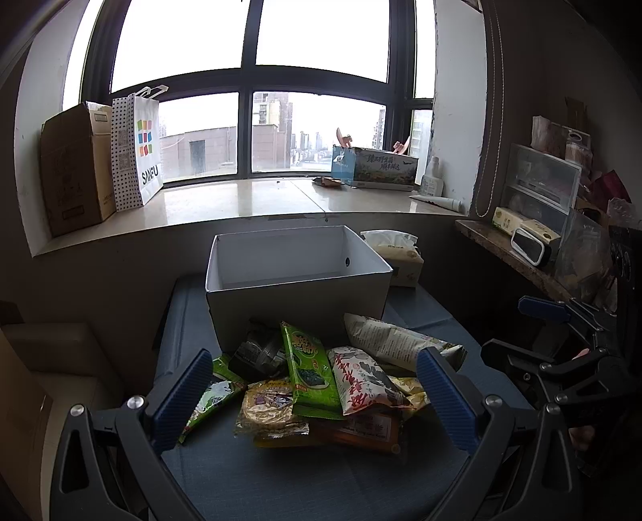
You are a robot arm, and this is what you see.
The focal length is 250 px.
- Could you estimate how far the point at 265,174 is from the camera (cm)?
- 102.8 centimeters
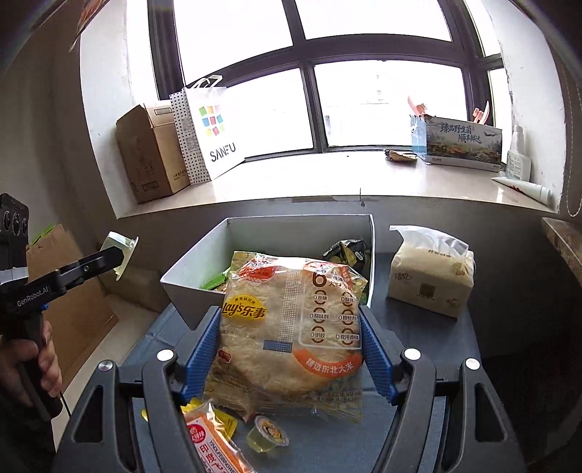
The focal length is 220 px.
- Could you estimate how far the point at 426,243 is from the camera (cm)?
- 29.5 centimeters
